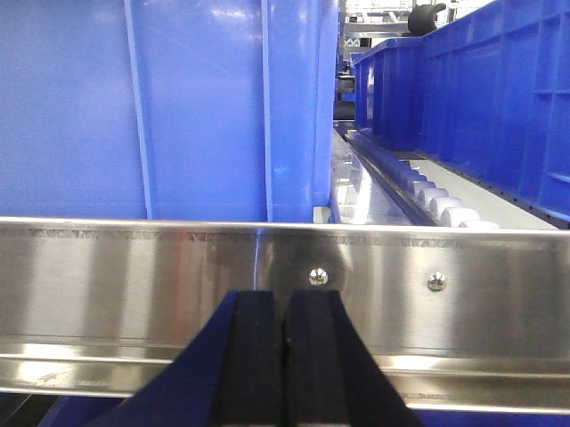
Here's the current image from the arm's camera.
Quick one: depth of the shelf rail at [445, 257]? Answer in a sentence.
I'd say 21.6 centimetres.

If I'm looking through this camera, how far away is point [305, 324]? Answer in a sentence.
It's about 9.5 centimetres away.

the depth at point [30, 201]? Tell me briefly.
25.4 centimetres from the camera.

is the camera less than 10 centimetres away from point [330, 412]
Yep

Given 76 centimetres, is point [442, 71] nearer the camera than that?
Yep

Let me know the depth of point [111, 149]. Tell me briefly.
24.2 centimetres from the camera.

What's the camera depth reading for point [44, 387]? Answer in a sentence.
It's about 24.4 centimetres away.

